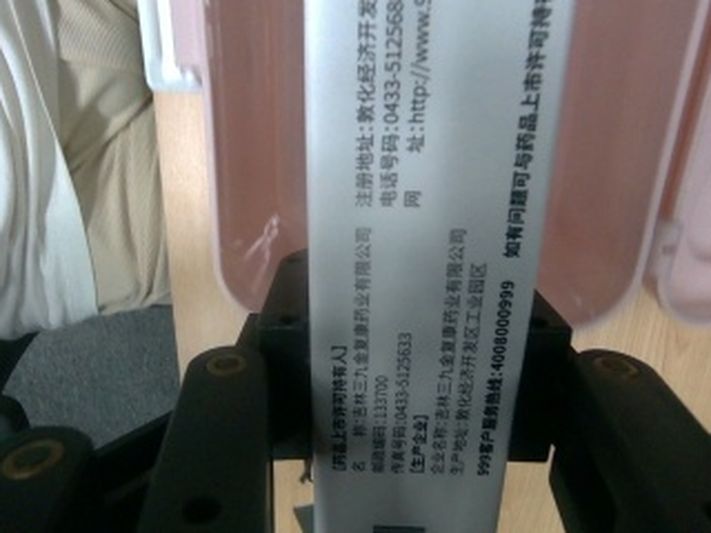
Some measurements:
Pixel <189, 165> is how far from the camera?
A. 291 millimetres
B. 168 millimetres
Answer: A.
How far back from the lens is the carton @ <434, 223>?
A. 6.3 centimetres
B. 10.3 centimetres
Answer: A.
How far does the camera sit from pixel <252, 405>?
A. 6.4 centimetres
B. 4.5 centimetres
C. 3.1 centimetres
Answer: A.
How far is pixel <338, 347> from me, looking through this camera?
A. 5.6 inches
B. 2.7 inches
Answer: B.
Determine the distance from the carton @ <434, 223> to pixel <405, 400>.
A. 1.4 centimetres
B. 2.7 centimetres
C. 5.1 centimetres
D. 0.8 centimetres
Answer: B.
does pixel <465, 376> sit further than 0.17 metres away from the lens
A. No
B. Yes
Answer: A.
